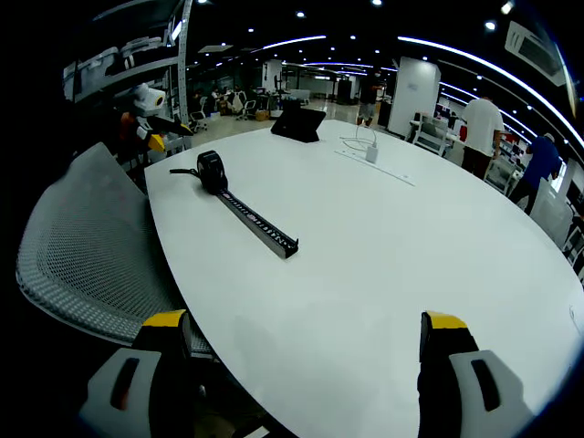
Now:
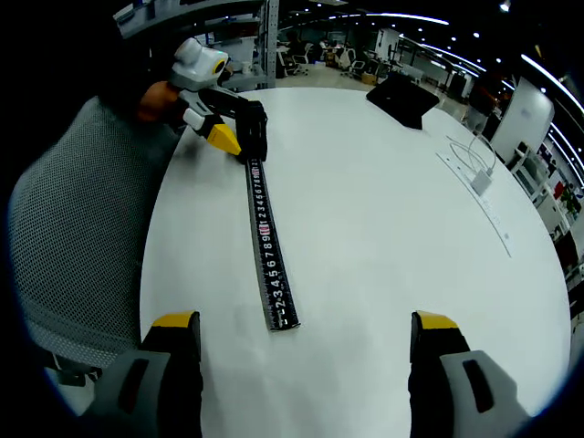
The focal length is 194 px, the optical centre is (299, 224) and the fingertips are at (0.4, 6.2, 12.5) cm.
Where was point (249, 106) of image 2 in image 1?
[204, 156]
